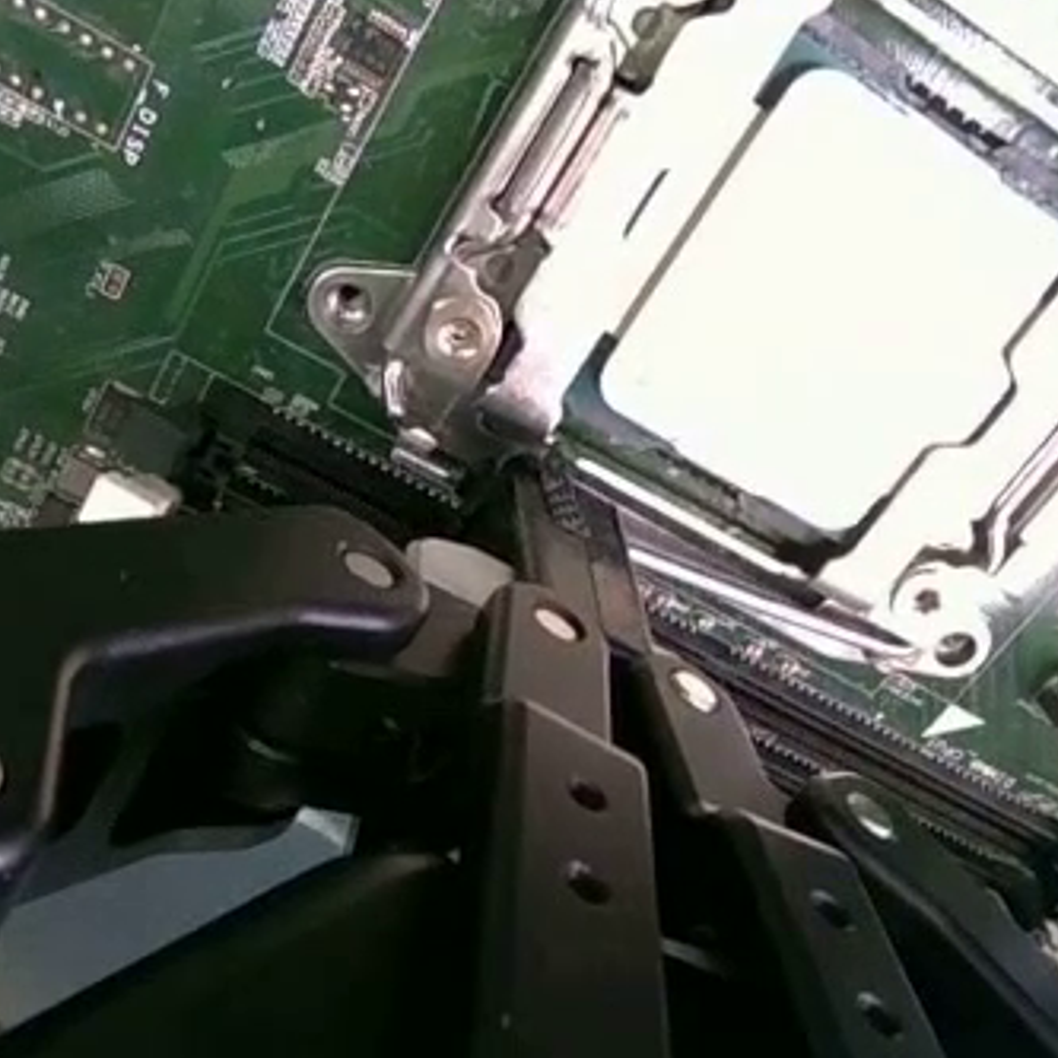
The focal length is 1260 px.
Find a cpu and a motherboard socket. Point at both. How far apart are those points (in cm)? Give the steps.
Cpu: at (849, 309), depth ≈ 14.3 cm
Motherboard socket: at (554, 166), depth ≈ 13.7 cm
Gap across the image ≈ 3.7 cm
Depth gap = 14.3 − 13.7 = 0.6 cm
Straight-line distance = √(gap across the image² + depth gap²) = √(3.7² + 0.6²) = 3.7 cm
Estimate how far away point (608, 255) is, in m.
0.140
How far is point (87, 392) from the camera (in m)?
0.155
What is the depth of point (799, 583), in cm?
16.4
